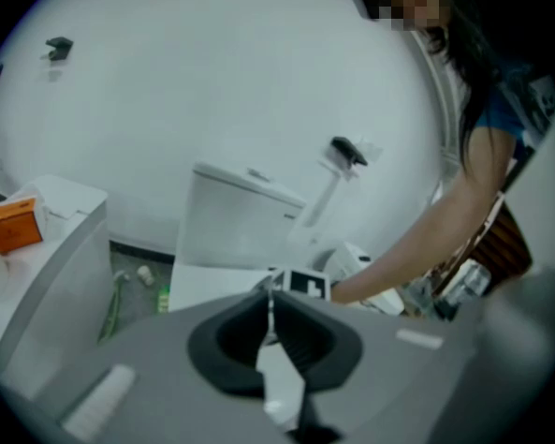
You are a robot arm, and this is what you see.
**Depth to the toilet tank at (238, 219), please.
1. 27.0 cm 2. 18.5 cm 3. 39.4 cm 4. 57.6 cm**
3

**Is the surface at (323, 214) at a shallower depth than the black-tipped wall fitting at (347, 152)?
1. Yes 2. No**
2

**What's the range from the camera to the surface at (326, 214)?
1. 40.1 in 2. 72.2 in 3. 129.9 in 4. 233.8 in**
1

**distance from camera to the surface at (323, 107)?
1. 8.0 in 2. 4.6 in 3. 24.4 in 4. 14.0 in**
3

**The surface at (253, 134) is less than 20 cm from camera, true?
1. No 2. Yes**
1

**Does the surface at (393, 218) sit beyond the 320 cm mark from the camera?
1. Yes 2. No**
2

